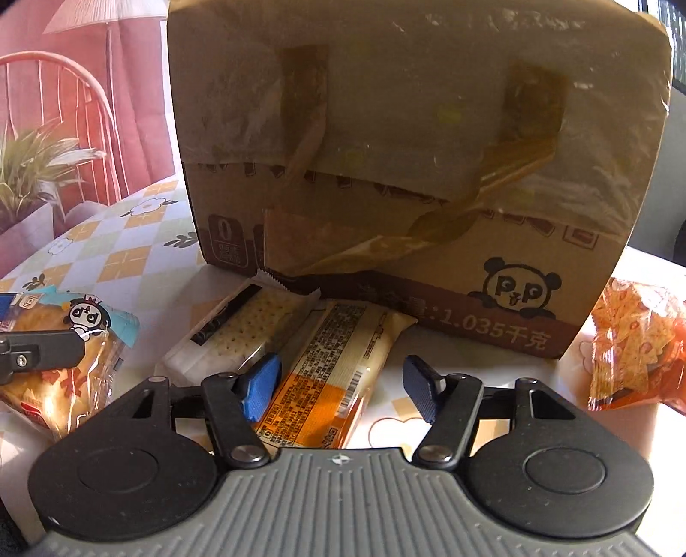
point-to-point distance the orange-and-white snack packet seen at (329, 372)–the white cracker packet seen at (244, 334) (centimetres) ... 6
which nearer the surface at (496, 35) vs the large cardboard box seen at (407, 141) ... surface at (496, 35)
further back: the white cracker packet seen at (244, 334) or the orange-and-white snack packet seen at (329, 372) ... white cracker packet
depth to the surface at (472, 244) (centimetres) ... 16
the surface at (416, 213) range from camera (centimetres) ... 15
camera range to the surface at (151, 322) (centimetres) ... 21
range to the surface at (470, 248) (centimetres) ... 16
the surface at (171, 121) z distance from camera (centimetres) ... 48
